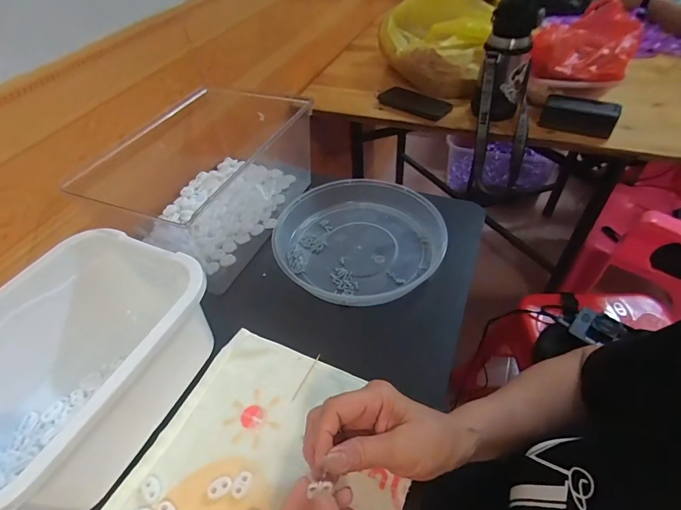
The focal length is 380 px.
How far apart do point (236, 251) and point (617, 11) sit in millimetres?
957

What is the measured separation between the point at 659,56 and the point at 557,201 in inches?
29.85

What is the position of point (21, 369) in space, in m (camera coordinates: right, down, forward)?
(-0.350, 0.126, 0.421)

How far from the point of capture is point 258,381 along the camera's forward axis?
0.421m

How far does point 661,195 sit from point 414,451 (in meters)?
1.392

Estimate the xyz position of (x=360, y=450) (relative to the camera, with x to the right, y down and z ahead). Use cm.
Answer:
(1.5, 14.6, 28.6)

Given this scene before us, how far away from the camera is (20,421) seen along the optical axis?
16.00 inches

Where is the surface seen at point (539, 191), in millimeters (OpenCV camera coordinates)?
(847, -271, 1635)

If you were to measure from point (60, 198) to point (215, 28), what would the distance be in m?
0.811

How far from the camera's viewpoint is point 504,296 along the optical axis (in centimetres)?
146.3

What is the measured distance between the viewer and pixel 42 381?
1.436 feet

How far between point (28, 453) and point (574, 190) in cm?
187.2

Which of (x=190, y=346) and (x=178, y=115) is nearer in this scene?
(x=190, y=346)

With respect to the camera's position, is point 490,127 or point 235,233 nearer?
point 235,233

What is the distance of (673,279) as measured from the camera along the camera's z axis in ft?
3.425

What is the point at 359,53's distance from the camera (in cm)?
111.5

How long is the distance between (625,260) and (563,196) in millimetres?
685

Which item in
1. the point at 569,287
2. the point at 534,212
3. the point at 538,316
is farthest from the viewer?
the point at 534,212

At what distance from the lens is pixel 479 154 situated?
85.9 cm

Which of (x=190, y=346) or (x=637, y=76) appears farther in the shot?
(x=637, y=76)

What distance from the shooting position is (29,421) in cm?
40.5

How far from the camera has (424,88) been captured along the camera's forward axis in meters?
0.901

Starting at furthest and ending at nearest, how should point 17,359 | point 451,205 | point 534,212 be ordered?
point 534,212
point 451,205
point 17,359
